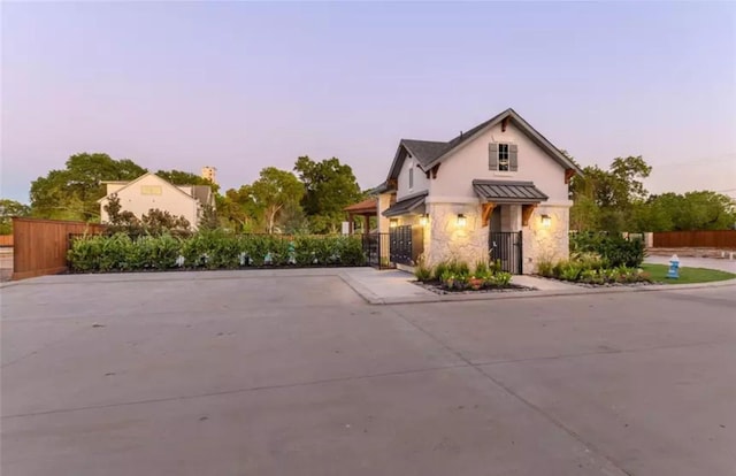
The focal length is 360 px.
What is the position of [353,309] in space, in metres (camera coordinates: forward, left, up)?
(7.77, 0.31, -1.56)

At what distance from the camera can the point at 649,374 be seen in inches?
160

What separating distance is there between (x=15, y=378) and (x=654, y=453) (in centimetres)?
613

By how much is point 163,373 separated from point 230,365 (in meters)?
0.73

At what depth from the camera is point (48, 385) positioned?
381 centimetres

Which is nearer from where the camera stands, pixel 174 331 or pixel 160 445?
pixel 160 445

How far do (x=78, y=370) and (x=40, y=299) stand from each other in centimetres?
674

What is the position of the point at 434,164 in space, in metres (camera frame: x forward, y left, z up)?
(12.83, -2.36, 2.61)

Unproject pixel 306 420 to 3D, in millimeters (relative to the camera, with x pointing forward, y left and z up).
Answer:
(3064, 525, -1557)

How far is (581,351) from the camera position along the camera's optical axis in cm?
493

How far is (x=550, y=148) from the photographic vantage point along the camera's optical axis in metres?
13.9

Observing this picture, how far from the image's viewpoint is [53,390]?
12.1 feet

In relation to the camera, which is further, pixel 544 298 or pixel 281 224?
pixel 281 224

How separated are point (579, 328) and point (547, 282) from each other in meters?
5.55

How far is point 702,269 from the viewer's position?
15.6 meters

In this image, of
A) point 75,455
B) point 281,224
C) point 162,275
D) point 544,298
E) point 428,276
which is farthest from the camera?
point 281,224

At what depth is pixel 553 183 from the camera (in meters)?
14.3

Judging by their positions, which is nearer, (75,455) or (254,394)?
(75,455)

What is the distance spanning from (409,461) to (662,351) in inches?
177

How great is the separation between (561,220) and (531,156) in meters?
2.79

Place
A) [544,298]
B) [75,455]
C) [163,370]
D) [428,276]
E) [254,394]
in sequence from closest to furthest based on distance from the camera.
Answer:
1. [75,455]
2. [254,394]
3. [163,370]
4. [544,298]
5. [428,276]

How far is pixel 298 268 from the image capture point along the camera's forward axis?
1612cm

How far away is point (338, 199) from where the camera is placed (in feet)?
150
